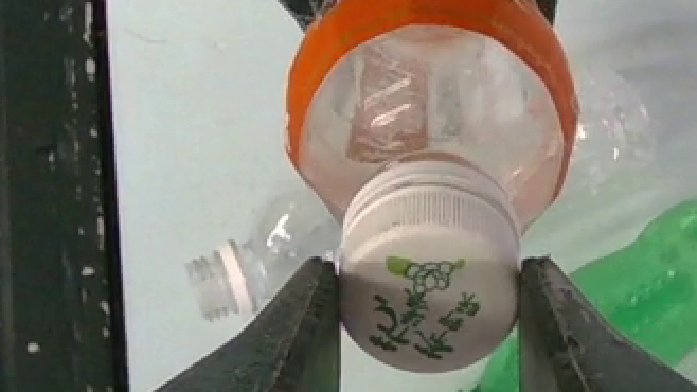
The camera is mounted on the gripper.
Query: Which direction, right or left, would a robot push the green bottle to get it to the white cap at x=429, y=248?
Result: left
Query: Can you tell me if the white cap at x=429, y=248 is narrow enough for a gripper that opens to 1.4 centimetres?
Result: no
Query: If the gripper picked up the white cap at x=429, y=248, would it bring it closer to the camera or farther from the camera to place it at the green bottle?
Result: farther
